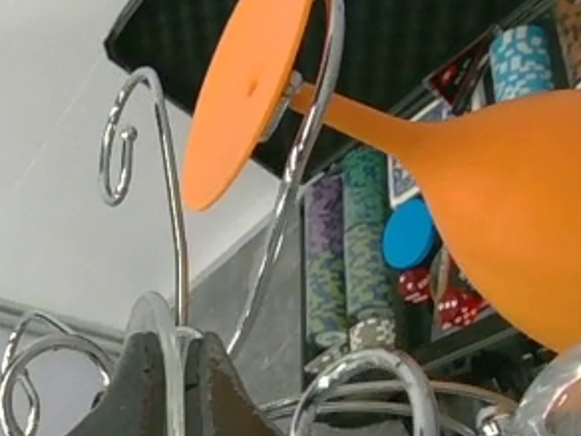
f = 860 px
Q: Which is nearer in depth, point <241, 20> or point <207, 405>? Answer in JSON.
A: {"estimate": "point <207, 405>"}
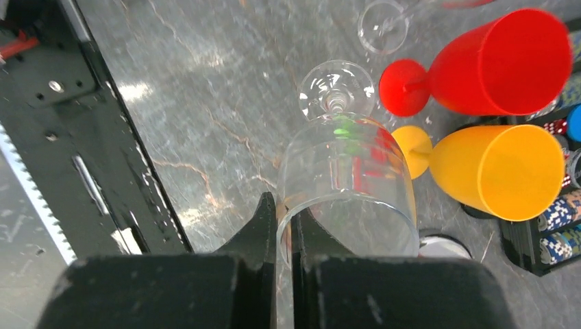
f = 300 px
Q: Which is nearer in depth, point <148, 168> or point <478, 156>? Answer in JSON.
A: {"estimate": "point <478, 156>"}
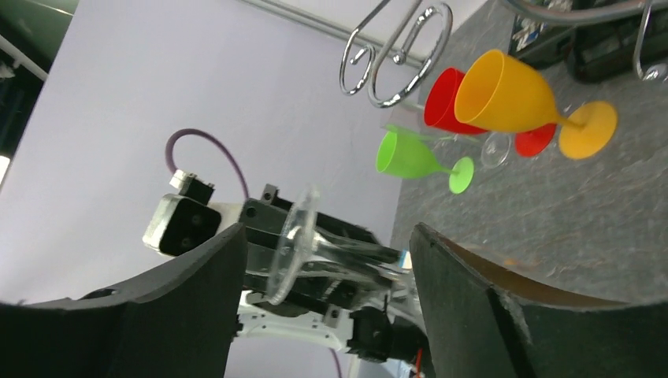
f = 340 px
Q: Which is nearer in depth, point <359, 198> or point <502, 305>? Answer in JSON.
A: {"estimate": "point <502, 305>"}
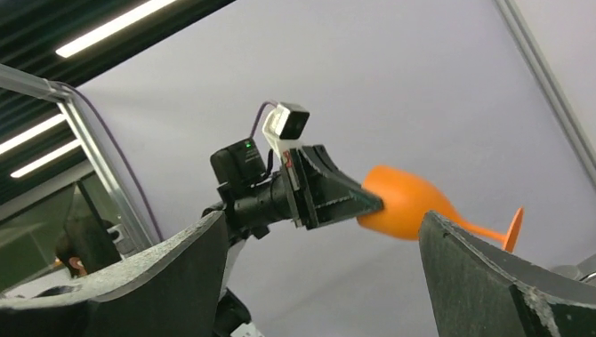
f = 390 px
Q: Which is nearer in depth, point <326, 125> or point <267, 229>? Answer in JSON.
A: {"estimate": "point <267, 229>"}
